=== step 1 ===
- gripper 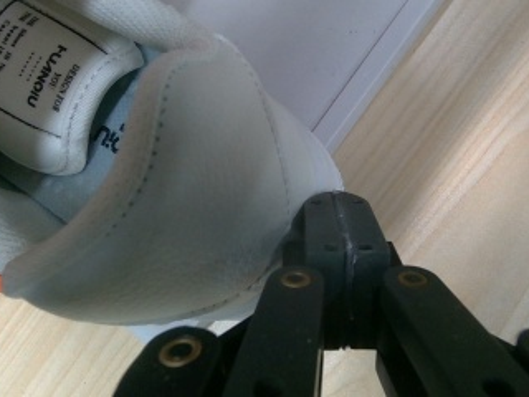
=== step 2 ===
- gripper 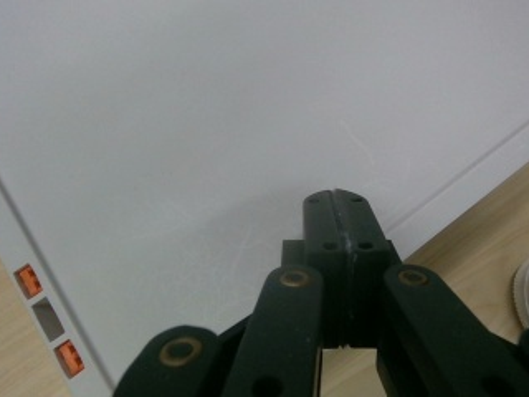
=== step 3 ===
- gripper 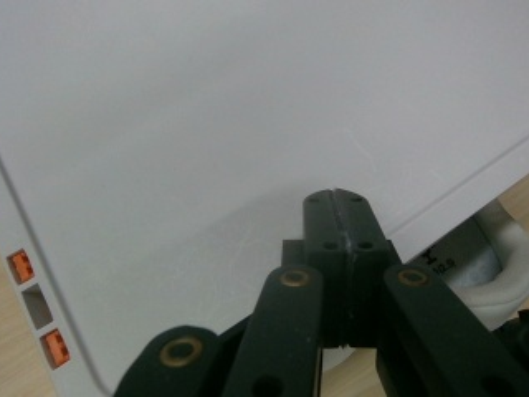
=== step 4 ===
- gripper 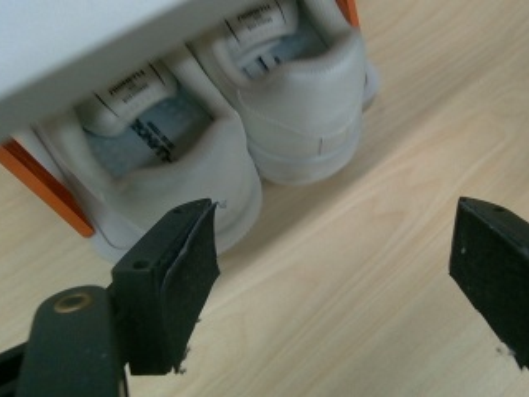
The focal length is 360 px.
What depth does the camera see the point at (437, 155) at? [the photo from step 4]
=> approx. 27.0 centimeters
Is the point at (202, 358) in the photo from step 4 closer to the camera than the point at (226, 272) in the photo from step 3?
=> no
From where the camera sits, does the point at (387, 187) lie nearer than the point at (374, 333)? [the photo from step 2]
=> no
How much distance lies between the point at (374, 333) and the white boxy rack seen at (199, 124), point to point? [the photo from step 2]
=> approx. 8.8 centimeters
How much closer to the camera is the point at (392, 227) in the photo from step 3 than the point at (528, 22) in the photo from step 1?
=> 2.7 centimeters
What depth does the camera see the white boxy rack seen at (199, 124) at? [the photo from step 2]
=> approx. 12.7 centimeters
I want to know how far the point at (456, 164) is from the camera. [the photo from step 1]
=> approx. 14.2 centimeters
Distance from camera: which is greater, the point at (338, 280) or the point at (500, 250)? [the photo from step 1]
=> the point at (500, 250)
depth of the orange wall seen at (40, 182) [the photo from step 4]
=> approx. 21.2 centimeters
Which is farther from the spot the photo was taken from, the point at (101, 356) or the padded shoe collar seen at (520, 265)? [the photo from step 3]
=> the padded shoe collar seen at (520, 265)
